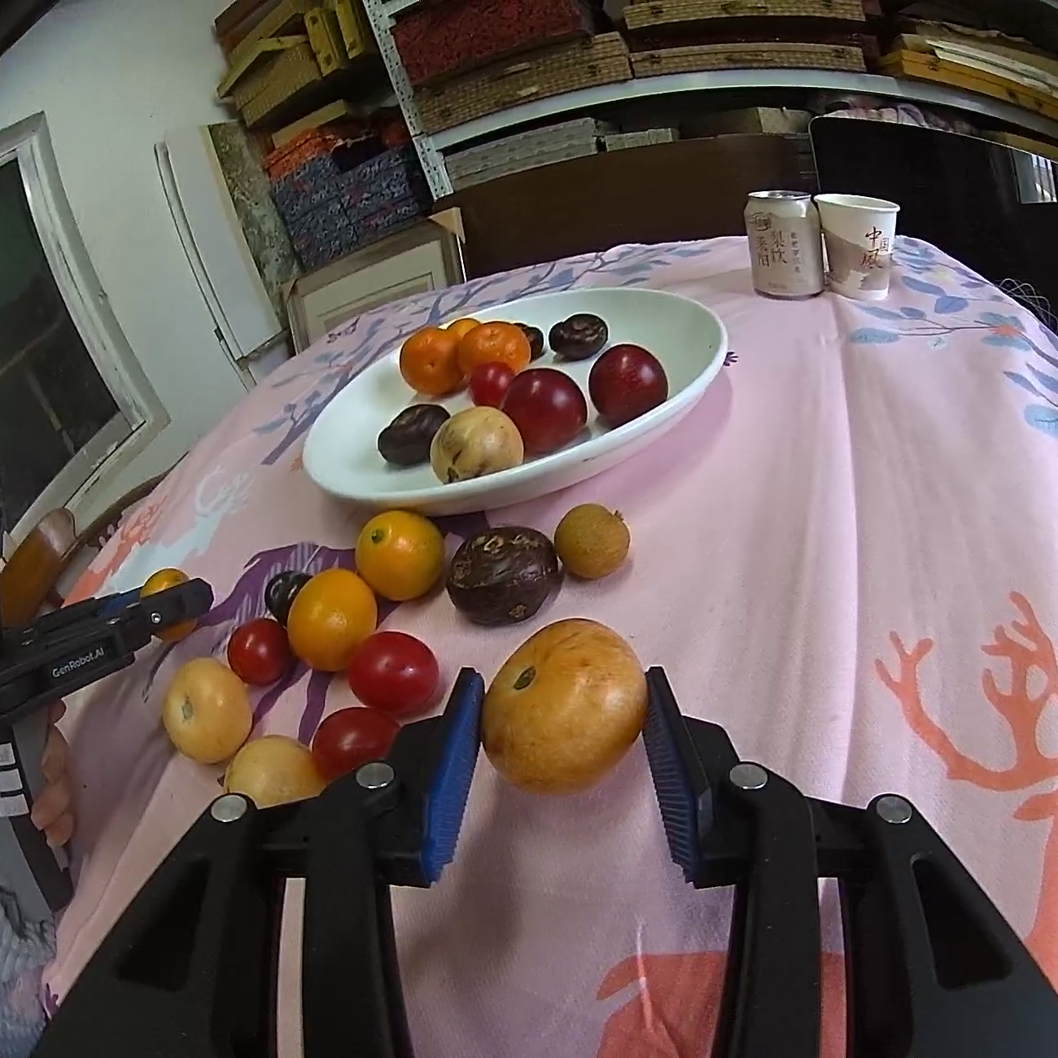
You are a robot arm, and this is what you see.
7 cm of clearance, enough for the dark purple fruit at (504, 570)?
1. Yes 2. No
1
